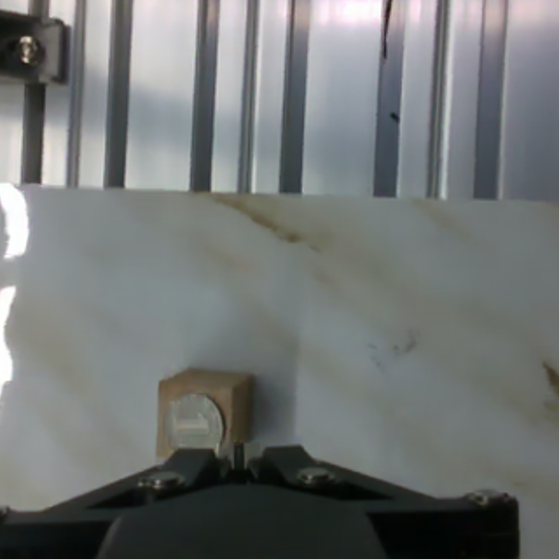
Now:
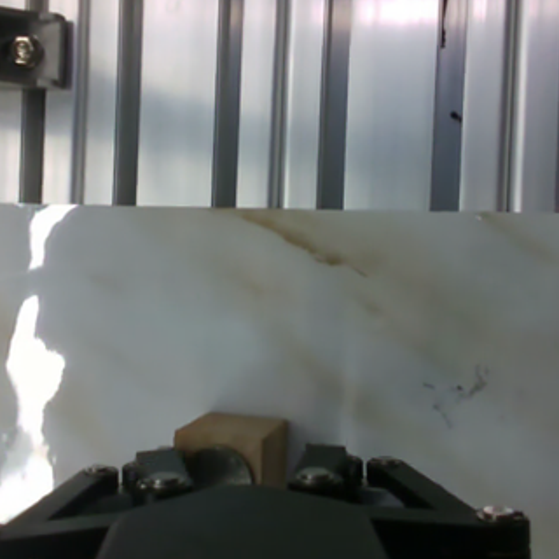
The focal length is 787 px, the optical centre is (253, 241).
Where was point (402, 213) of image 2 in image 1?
[351, 199]
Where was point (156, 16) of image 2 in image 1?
[143, 25]
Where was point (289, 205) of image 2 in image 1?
[256, 190]
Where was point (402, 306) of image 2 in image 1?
[349, 276]
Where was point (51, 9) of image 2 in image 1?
[52, 14]
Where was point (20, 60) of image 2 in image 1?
[25, 58]
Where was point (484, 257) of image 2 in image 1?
[417, 236]
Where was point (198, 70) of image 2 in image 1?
[179, 73]
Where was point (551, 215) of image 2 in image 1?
[471, 201]
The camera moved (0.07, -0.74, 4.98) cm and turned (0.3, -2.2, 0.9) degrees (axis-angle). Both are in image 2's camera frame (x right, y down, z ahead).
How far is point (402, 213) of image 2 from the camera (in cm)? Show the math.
In image 1: (351, 199)
Lens distortion: small
Without the rotation = (351, 199) rotated by (-0.3, 2.2, -0.9) degrees = (381, 201)
Disparity in x = 381 - 402 = -21 px
Pixels from centre = 381 - 253 = 128 px
Depth = (focal length × move right - pixels from centre × move ahead) / disparity = (787 × 0.07 - 128 × 4.98) / (-21) = (55.09 - 637.44) / (-21) = -582.35 / (-21) = 27.7 cm
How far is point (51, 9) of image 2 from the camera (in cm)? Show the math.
In image 1: (52, 14)
Lens distortion: small
Without the rotation = (52, 14) rotated by (-0.3, 2.2, -0.9) degrees = (81, 23)
Disparity in x = 81 - 51 = 30 px
Pixels from centre = 81 - 253 = -172 px
Depth = (focal length × move right - pixels from centre × move ahead) / disparity = (787 × 0.07 - (-172) × 4.98) / 30 = (55.09 - (-856.56)) / 30 = 911.65 / 30 = 30.4 cm
